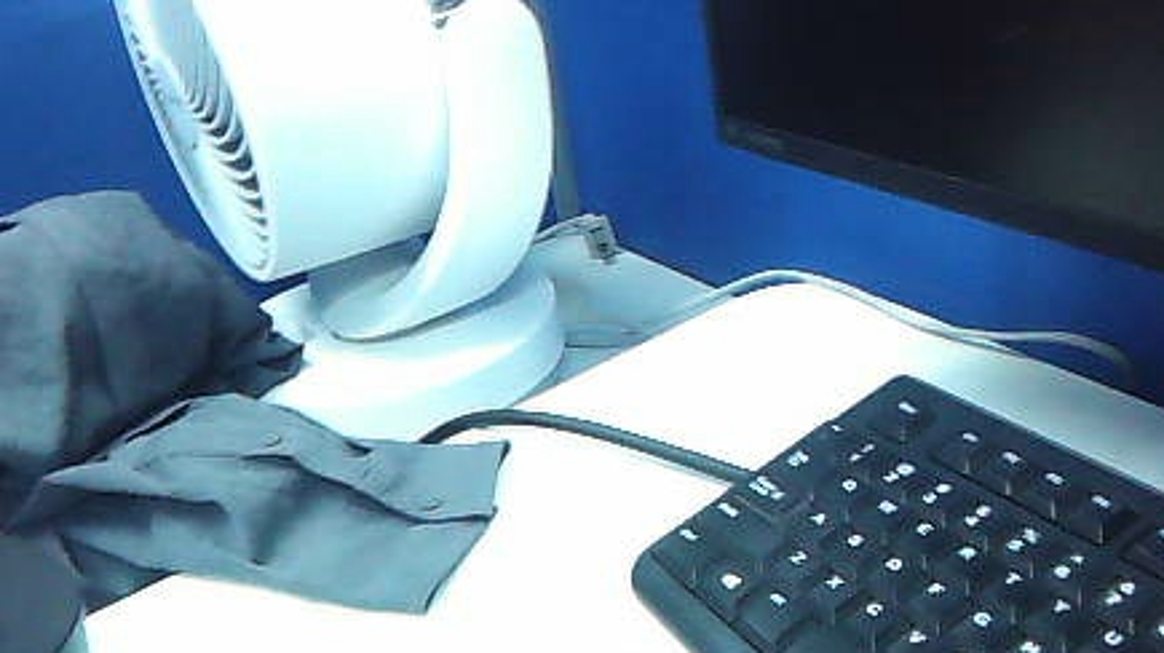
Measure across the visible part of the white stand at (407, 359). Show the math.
True size ≈ 14.6 cm
Edges: (303, 368), (562, 346)
Size in pixels = √((562 - 303)² + (368 - 346)²) = 260 px
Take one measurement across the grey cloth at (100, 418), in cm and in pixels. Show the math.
True size ≈ 20.2 cm
Edges: (97, 603), (105, 194)
Size in pixels = √((105 - 97)² + (603 - 194)²) = 409 px
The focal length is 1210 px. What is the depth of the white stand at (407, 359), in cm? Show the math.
Depth = focal length · true size / size in pixels = 1210 · 14.6 / 260 = 67.9 cm
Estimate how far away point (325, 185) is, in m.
0.576
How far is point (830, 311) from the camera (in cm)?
62.9
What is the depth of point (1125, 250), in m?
0.352
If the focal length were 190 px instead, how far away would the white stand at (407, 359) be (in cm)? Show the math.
Depth = focal length · true size / size in pixels = 190 · 14.6 / 260 = 10.7 cm
